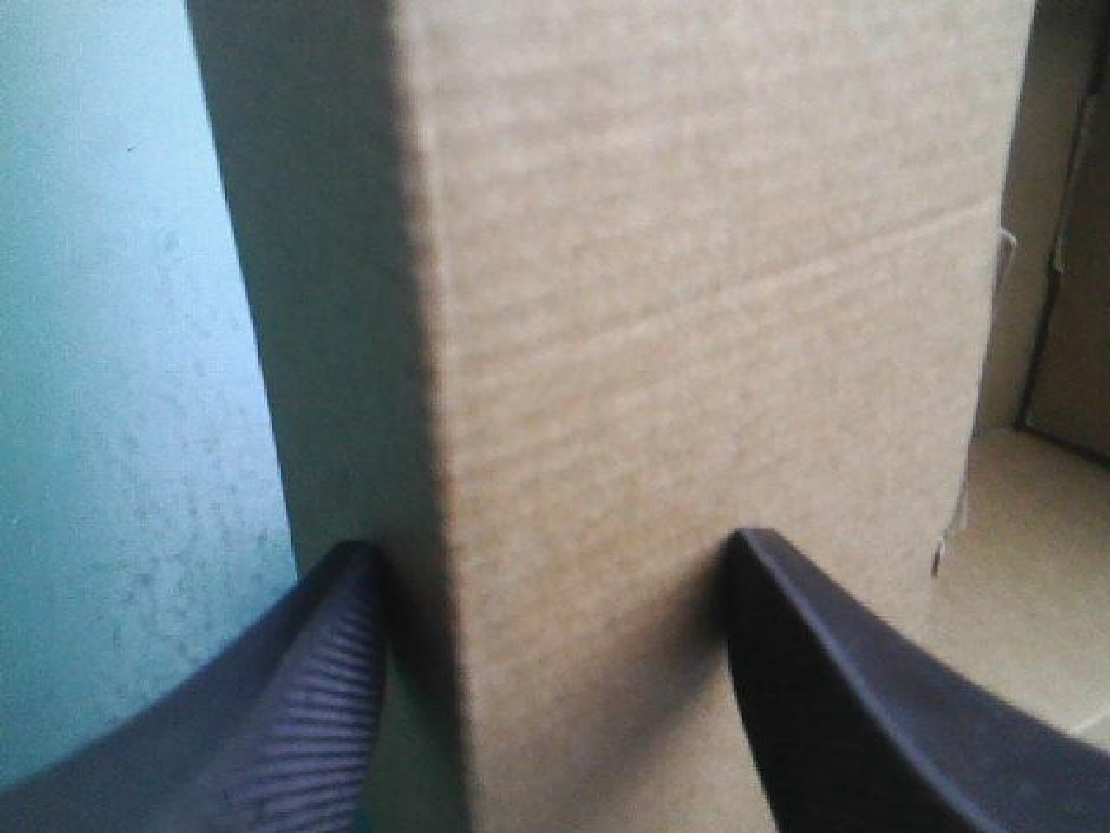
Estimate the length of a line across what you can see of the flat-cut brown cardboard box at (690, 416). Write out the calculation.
Actual size ≈ 12.0 cm
Endpoints: (273, 416), (973, 416)
Size in pixels = 973 - 273 = 700 px
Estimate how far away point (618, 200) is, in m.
0.090
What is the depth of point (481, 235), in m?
0.081
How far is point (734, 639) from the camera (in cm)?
11.4
